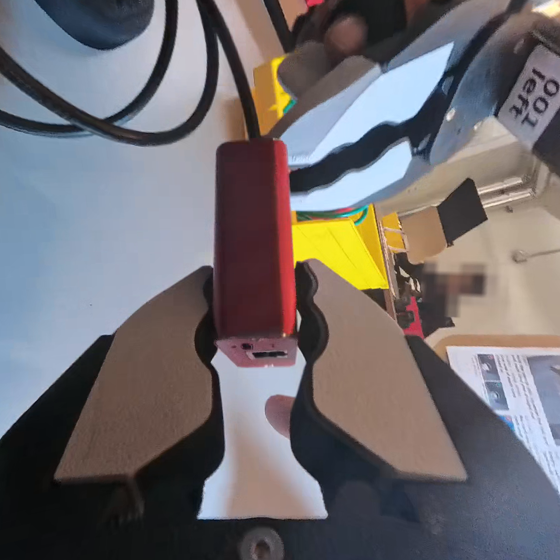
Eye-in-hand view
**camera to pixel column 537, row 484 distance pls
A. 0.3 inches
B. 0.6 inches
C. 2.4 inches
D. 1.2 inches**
C

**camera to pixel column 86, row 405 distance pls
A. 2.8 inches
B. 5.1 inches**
A

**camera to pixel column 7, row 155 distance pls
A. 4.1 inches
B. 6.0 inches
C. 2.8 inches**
B

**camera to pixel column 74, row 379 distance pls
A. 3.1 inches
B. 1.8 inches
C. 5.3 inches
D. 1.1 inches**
A

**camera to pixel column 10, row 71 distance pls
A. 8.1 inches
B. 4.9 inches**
B

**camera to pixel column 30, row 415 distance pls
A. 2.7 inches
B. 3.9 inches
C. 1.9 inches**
A

